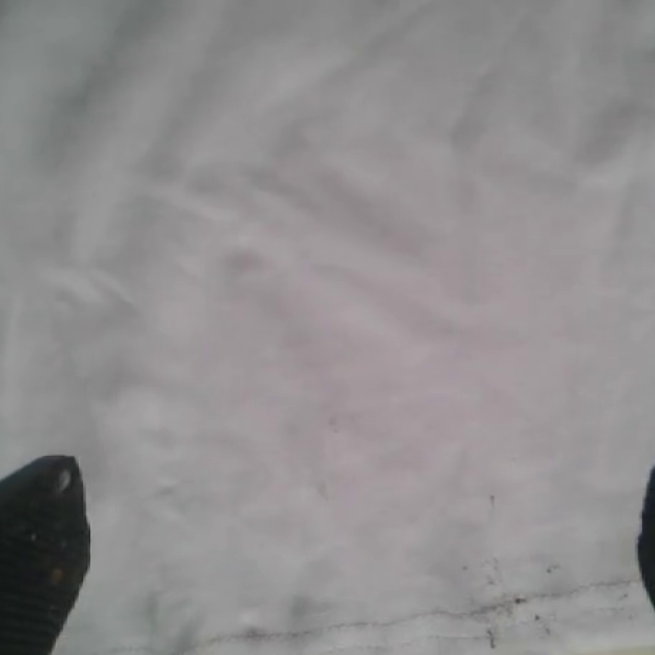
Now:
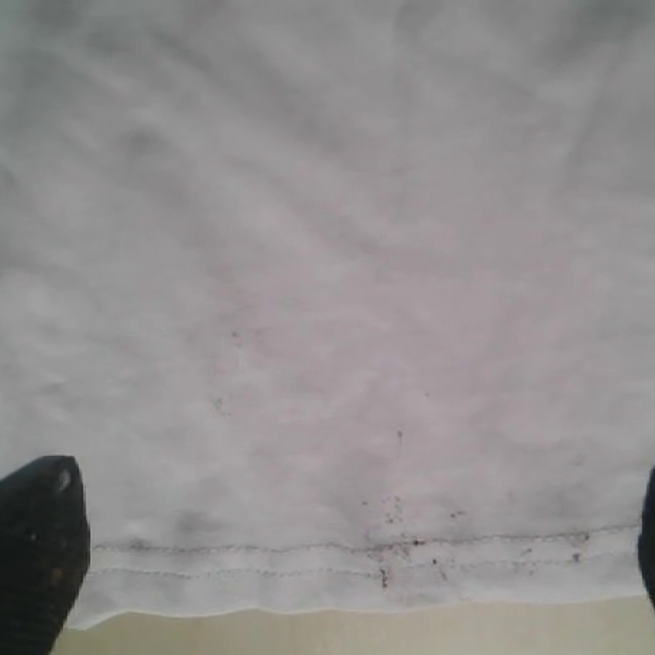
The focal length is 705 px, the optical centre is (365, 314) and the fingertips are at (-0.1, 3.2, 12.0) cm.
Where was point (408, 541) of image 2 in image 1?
[510, 599]
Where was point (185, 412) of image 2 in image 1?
[290, 500]
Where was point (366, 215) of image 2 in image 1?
[440, 303]
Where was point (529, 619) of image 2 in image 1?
out of view
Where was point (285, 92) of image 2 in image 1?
[362, 206]
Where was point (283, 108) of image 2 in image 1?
[360, 219]
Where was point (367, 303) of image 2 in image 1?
[448, 380]
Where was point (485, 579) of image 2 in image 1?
[586, 629]
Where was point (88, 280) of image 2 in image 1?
[196, 388]
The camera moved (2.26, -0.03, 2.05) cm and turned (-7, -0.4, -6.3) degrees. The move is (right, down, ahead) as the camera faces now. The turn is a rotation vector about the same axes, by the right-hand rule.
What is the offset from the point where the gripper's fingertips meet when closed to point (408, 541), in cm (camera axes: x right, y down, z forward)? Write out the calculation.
Same point in image 1: (510, 599)
Lens distortion: small
Without the rotation = (510, 599) rotated by (7, 0.4, 6.3) degrees = (483, 517)
Parallax in x = 483 - 408 = 75 px
Pixels from centre = 483 - 365 = 118 px
Depth = (focal length * move right - pixels from centre * move ahead) / parallax = (705 * 2.26 - 118 * 2.05) / 75 = (1593.3 - 241.9) / 75 = 1351.4 / 75 = 18.0 cm
Right of the camera = (x - centre x) * depth / focal length = (408 - 365) * 18.0 / 705 = 1.1 cm
Down from the camera = (y - centre y) * depth / focal length = (541 - 314) * 18.0 / 705 = 5.8 cm
Offset = (right, down, depth) - fingertips = (1.1, 5.8, 18.0) - (-0.1, 3.2, 12.0) = (1.2, 2.6, 6.0) cm
Would the fingertips close on that exact spot? no
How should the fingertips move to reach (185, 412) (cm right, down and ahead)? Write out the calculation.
Same point in image 1: (290, 500)
Lens distortion: small
Without the rotation = (290, 500) rotated by (7, 0.4, 6.3) degrees = (282, 402)
Parallax in x = 282 - 185 = 97 px
Pixels from centre = 282 - 365 = -83 px
Depth = (focal length * move right - pixels from centre * move ahead) / parallax = (705 * 2.26 - (-83) * 2.05) / 97 = (1593.3 - (-170.15)) / 97 = 1763.45 / 97 = 18.2 cm
Right of the camera = (x - centre x) * depth / focal length = (185 - 365) * 18.2 / 705 = -4.6 cm
Down from the camera = (y - centre y) * depth / focal length = (412 - 314) * 18.2 / 705 = 2.5 cm
Offset = (right, down, depth) - fingertips = (-4.6, 2.5, 18.2) - (-0.1, 3.2, 12.0) = (-4.5, -0.7, 6.2) cm
Would the fingertips close on that exact spot? no
